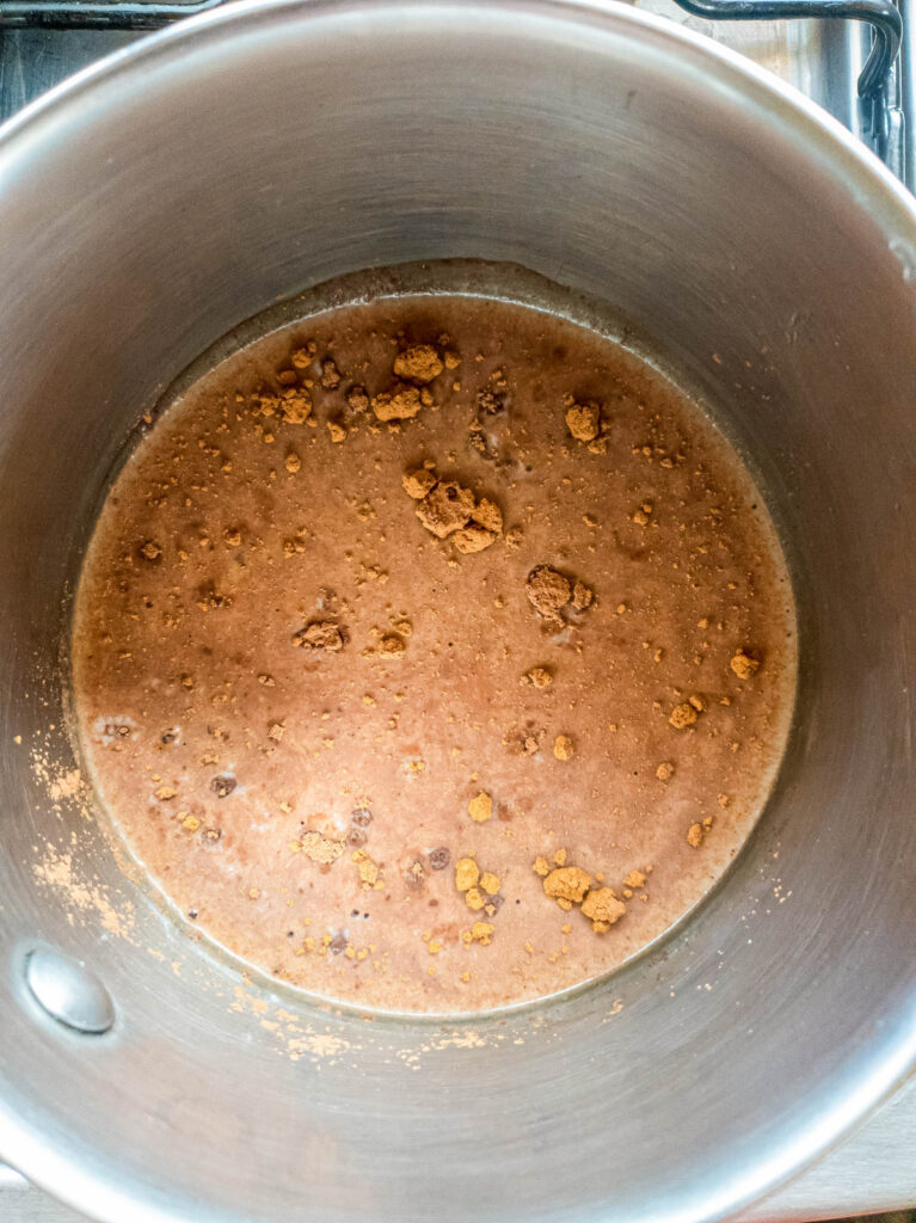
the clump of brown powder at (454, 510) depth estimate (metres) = 0.246
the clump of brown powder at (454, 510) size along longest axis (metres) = 0.022
